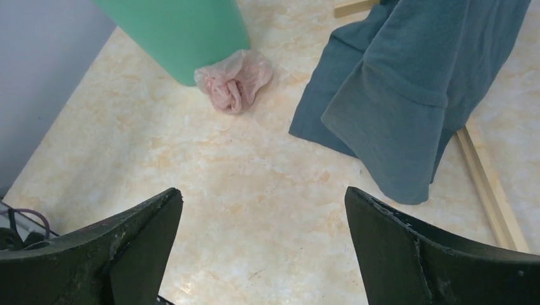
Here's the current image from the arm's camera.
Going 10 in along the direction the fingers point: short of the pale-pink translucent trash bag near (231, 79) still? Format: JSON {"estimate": true}
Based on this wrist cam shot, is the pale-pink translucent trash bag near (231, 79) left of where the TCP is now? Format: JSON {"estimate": true}
